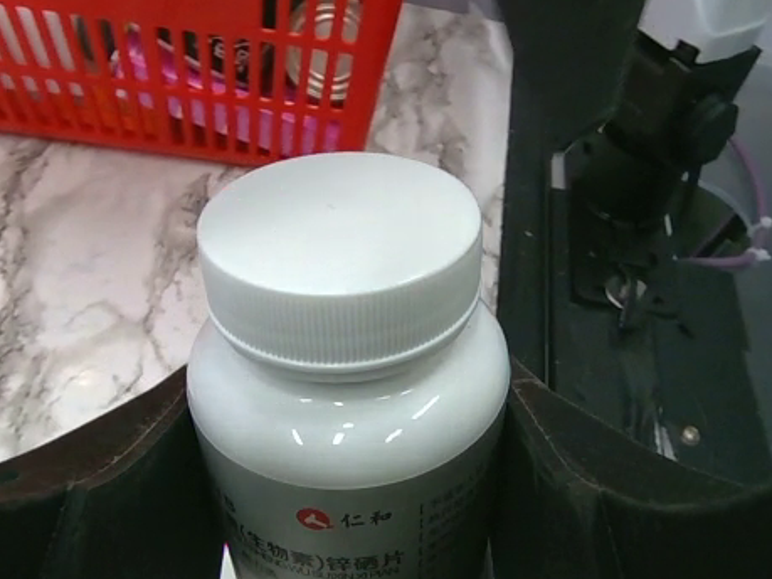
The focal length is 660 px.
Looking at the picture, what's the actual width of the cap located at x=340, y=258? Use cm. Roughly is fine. 3cm.
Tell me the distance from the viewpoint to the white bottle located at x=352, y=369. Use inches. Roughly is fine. 3in.
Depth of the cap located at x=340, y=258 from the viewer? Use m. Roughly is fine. 0.08m.
